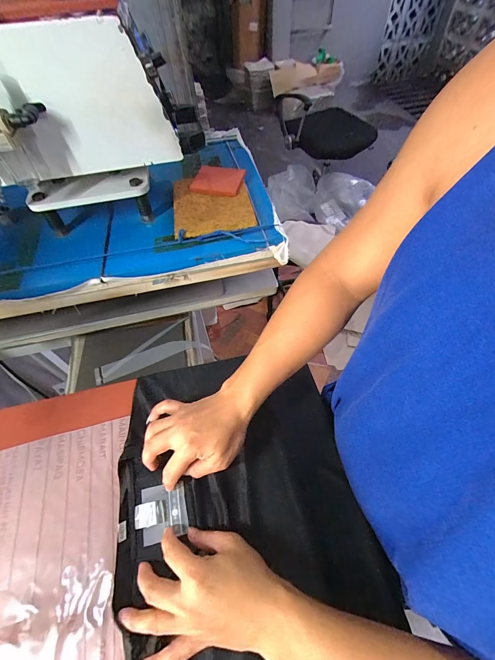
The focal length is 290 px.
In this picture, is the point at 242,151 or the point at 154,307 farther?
the point at 242,151

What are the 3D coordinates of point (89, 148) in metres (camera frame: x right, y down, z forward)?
(-0.224, -0.257, 0.416)

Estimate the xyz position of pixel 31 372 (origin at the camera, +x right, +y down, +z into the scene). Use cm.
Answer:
(-81.2, 16.1, 110.6)

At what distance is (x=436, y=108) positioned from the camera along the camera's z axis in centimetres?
21.1

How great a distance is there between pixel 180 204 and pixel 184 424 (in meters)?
0.389

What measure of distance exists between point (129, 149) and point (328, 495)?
0.559 metres

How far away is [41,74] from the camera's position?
339 mm

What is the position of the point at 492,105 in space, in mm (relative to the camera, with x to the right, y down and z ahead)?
(141, -129, 169)

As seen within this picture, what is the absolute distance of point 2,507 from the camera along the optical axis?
0.389 meters

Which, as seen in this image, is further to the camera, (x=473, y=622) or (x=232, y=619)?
(x=232, y=619)

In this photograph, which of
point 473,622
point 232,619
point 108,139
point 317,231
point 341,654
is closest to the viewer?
point 473,622

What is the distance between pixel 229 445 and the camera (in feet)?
1.173

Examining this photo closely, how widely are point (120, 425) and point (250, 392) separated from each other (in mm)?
218

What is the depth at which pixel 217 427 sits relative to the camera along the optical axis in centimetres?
35.8

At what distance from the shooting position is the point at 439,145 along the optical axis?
0.660 feet

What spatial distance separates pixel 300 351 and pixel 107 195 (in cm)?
38.9

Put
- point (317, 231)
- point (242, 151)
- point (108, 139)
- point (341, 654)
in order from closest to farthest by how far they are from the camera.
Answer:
point (341, 654)
point (108, 139)
point (242, 151)
point (317, 231)

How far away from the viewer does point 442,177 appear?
0.659ft

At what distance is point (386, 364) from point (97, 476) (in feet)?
1.308

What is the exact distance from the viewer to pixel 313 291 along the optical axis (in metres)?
0.351

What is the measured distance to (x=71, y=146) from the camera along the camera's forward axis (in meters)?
0.411

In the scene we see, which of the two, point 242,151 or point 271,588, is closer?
point 271,588

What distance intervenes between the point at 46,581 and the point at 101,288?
0.383 m
